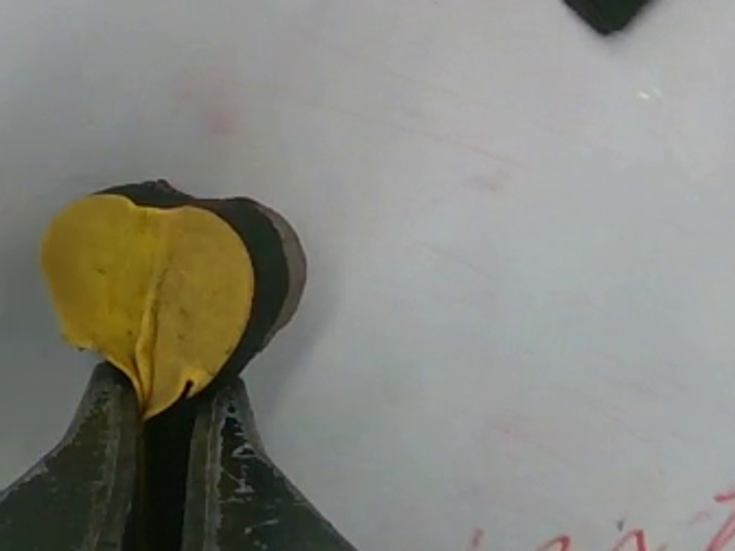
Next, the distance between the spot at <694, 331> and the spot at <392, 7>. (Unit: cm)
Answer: 10.5 cm
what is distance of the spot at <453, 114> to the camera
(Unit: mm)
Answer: 161 mm
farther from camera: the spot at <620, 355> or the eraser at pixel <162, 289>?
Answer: the spot at <620, 355>
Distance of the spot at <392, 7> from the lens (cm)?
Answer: 14.7 cm
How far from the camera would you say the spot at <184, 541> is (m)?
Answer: 0.080 m
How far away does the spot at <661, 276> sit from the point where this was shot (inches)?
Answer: 7.9 in
